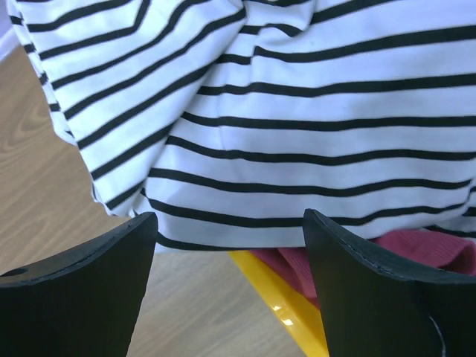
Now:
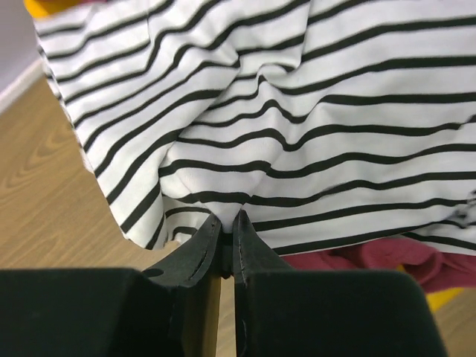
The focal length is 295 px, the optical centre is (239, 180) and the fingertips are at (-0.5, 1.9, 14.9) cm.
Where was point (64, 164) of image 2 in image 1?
[51, 140]
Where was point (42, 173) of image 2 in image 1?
[27, 149]
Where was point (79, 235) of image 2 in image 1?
[68, 218]
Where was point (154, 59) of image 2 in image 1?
[143, 15]
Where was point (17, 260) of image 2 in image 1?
[4, 242]
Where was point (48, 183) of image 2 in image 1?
[34, 160]
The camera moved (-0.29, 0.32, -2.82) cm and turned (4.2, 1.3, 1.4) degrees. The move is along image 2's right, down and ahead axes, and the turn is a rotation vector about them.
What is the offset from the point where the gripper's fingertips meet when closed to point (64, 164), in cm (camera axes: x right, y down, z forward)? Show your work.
Match in image 1: (51, 140)
Lens distortion: small
With the camera's turn undone = (51, 140) rotated by (-4.2, -1.3, -1.4) degrees = (42, 166)
Disparity in x = 42 - 64 = -22 px
Pixels from centre = 42 - 239 = -197 px
Depth = (focal length * move right - pixels from centre * move ahead) / disparity = (295 * (-0.29) - (-197) * (-2.82)) / (-22) = (-85.55 - 555.54) / (-22) = -641.09 / (-22) = 29.1 cm
Right of the camera: about -17.4 cm
Down from the camera: about -1.6 cm
From the fingertips = (right, down, depth) - fingertips = (-17.4, -1.6, 29.1) - (-0.5, 1.9, 14.9) = (-16.9, -3.5, 14.2) cm
Between the fingers? no
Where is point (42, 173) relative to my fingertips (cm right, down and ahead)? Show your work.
Match in image 1: (27, 149)
Lens distortion: small
With the camera's turn undone = (27, 149) rotated by (-4.2, -1.3, -1.4) degrees = (17, 176)
Disparity in x = 17 - 42 = -25 px
Pixels from centre = 17 - 239 = -222 px
Depth = (focal length * move right - pixels from centre * move ahead) / disparity = (295 * (-0.29) - (-222) * (-2.82)) / (-25) = (-85.55 - 626.04) / (-25) = -711.59 / (-25) = 28.5 cm
Right of the camera: about -19.3 cm
Down from the camera: about -0.7 cm
From the fingertips = (right, down, depth) - fingertips = (-19.3, -0.7, 28.5) - (-0.5, 1.9, 14.9) = (-18.8, -2.6, 13.6) cm
Between the fingers? no
